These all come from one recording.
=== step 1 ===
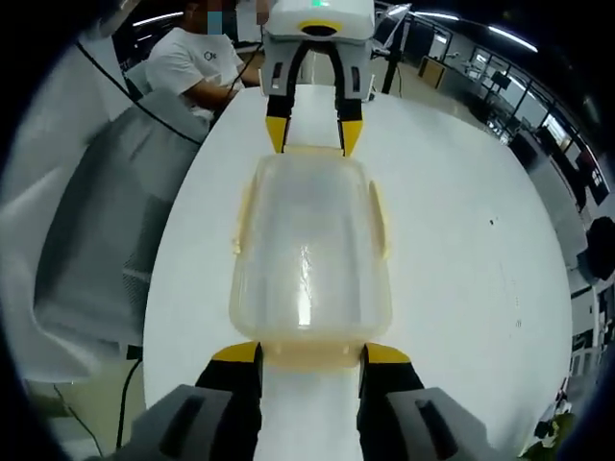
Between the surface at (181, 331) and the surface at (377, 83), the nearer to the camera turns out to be the surface at (181, 331).
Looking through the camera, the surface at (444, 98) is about 98 in away.
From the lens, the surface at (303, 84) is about 19 in away.
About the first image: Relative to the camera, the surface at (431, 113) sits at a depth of 19 in.
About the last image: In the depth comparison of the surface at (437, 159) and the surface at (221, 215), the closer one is the surface at (221, 215).
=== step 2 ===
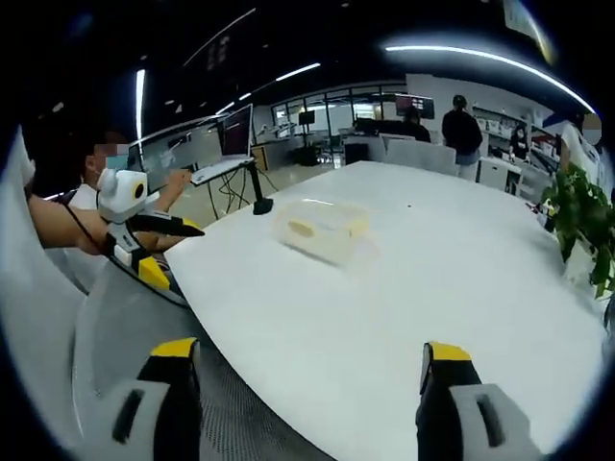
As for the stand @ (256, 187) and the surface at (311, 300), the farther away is the stand @ (256, 187).
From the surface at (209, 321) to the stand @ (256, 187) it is 33 in.
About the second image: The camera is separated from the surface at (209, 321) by 11 in.
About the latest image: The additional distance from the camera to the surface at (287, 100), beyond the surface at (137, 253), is 170 in.
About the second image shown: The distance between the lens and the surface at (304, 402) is 7 in.
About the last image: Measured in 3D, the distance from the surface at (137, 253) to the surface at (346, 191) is 26 in.
